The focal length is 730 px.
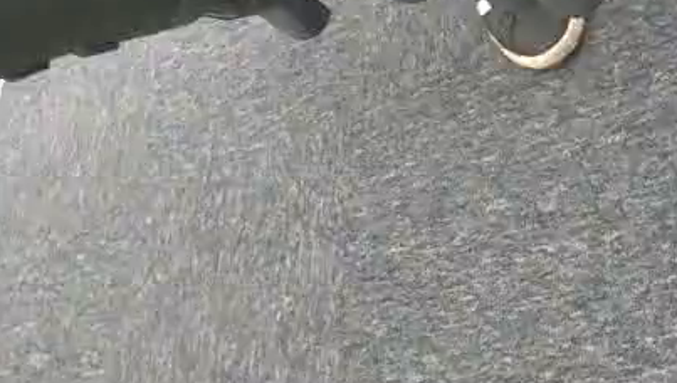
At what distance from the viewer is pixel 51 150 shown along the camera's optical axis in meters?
1.658

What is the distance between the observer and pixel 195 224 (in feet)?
3.809

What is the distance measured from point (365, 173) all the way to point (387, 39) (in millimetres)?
193

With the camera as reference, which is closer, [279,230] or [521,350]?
[521,350]

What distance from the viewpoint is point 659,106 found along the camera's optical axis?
2.174 ft

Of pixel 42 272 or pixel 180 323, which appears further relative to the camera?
pixel 42 272

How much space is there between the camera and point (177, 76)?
1.368 meters

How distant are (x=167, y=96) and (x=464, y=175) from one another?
0.736m

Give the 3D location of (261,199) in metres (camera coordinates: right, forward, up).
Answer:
(-0.106, 1.062, -0.012)

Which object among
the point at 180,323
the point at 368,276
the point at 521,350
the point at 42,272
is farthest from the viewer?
the point at 42,272

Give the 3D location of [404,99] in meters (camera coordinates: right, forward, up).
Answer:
(0.084, 0.918, 0.114)

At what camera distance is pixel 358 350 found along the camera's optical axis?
2.706 feet

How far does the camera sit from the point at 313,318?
0.899m

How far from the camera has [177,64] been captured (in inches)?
54.42

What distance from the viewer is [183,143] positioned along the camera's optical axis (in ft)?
4.175

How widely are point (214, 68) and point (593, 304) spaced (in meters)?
0.838

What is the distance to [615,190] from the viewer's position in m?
0.663

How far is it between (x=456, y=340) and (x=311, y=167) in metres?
0.363

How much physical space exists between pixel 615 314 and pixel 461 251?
0.194 m

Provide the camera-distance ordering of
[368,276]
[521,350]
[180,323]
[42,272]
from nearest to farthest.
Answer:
[521,350] → [368,276] → [180,323] → [42,272]

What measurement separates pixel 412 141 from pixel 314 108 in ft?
0.697

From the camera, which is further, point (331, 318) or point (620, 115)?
point (331, 318)

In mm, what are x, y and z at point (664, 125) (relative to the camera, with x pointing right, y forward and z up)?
(303, 652, 62)
